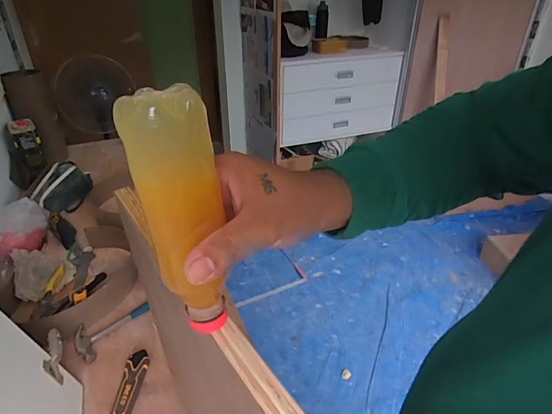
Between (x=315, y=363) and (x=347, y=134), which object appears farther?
(x=347, y=134)

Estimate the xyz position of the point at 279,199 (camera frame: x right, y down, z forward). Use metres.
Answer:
(0.002, -0.005, 0.251)

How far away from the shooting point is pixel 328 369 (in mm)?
1449

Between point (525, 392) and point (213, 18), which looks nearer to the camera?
point (525, 392)

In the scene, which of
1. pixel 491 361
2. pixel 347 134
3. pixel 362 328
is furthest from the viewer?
pixel 347 134

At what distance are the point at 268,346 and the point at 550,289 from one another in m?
1.42

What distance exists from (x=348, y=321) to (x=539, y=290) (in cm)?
151.9

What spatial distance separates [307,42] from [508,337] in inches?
79.59

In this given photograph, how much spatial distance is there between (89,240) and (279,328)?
2.898 feet

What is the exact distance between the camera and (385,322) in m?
1.65

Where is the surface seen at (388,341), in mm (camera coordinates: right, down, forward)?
(492, 591, 1643)

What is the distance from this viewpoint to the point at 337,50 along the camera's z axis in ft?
6.88

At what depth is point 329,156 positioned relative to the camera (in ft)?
7.55

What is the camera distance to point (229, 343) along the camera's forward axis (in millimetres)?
270

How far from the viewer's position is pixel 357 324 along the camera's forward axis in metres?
1.65

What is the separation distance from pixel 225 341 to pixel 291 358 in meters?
1.31

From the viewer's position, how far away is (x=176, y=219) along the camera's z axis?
219 mm

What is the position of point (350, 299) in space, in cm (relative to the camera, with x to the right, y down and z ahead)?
(33.6, 41.8, 168.0)

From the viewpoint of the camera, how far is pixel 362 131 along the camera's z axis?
2.27m

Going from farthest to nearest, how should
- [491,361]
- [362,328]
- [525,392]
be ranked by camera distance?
[362,328] > [491,361] > [525,392]

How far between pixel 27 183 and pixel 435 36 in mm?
2190

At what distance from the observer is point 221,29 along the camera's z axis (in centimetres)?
202.9

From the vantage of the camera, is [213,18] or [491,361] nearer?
[491,361]
